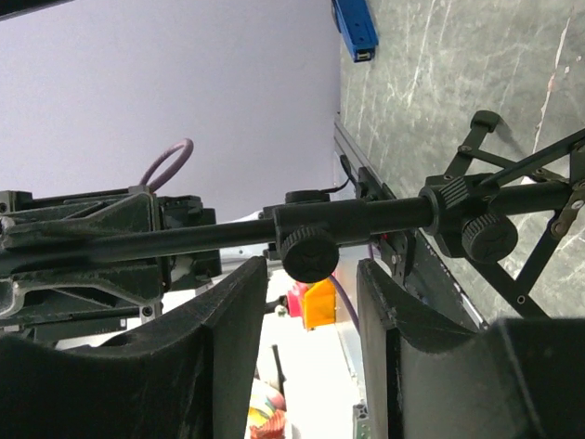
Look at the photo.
Operator: width check, the small ribbed knob near (488, 230) vs 0.01 m: is it wider
a) Yes
b) No
Robot: a
